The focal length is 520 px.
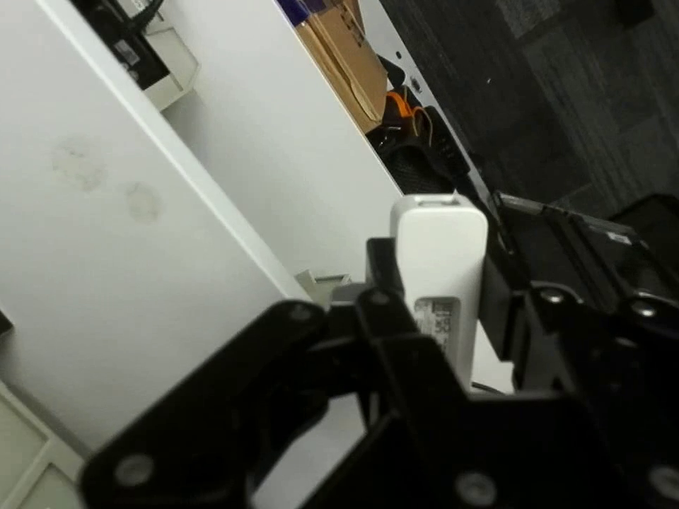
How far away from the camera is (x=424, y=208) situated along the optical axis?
0.154m

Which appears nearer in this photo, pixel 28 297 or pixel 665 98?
pixel 28 297

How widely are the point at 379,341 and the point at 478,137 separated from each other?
170.7 centimetres

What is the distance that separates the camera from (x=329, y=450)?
0.287 meters

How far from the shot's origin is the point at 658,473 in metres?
0.067

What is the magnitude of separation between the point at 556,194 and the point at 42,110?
69.01 inches

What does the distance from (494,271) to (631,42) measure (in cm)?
171.9

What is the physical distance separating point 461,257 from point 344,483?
0.095 m

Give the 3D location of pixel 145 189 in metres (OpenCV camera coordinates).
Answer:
(-0.083, -0.028, 0.225)

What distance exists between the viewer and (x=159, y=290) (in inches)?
9.78

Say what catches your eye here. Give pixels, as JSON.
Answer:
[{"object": "white cable", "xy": [440, 247]}]

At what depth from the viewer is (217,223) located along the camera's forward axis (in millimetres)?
228

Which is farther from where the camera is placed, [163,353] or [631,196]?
[631,196]

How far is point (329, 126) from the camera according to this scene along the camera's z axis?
575 mm

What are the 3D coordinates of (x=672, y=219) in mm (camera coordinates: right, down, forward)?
(1099, -115, 1684)

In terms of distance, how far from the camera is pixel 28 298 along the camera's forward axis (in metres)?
0.261

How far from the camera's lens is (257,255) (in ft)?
0.774
